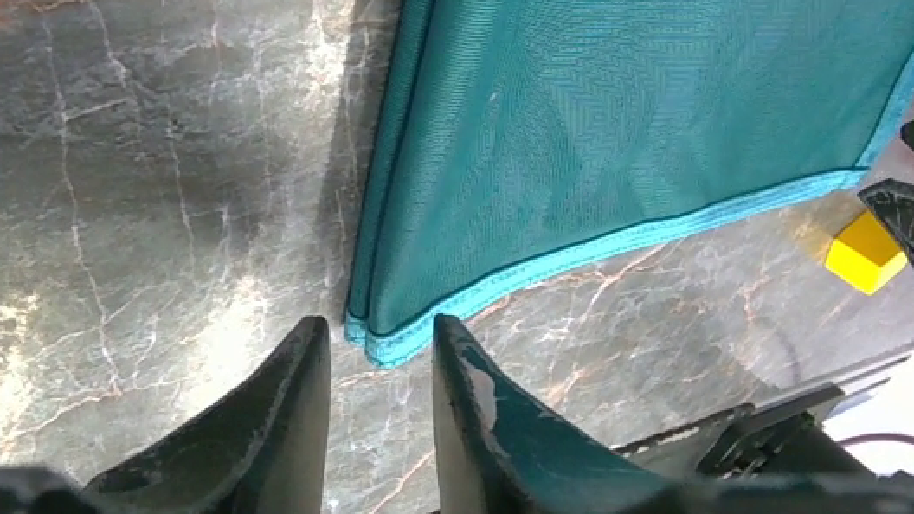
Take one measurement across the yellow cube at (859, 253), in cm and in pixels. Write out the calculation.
True size ≈ 3.0 cm
Edges: (842, 233), (885, 283)
Apparent size = √((885 - 842)² + (283 - 233)²) = 66 px
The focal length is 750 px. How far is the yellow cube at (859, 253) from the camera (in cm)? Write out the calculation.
Depth = focal length · true size / apparent size = 750 · 3.0 / 66 = 34.1 cm
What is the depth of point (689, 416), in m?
0.410
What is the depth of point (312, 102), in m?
0.136
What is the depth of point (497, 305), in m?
0.217
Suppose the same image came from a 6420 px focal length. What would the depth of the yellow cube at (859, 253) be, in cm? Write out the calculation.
Depth = focal length · true size / apparent size = 6420 · 3.0 / 66 = 291.8 cm
